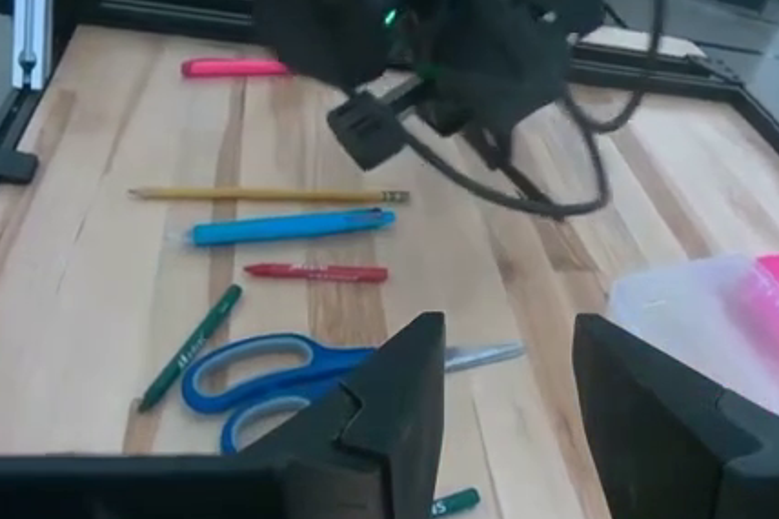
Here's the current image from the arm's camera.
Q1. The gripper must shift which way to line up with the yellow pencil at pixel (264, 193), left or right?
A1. Left for the yellow pencil at pixel (264, 193).

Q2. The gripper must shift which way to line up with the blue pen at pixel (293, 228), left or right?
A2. Left for the blue pen at pixel (293, 228).

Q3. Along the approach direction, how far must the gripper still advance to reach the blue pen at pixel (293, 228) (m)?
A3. Around 0.270 metres forward.

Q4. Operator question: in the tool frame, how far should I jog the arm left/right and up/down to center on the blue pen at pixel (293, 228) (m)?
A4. The sideways and vertical offset from the gripper's axis to the blue pen at pixel (293, 228) is 0.118 metres left and 0.078 metres down.

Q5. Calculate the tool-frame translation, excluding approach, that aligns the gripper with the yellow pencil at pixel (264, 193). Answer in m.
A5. The gripper should go 0.145 metres left and 0.063 metres down.

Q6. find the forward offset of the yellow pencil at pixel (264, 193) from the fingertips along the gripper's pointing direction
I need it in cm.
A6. About 30.2 centimetres.

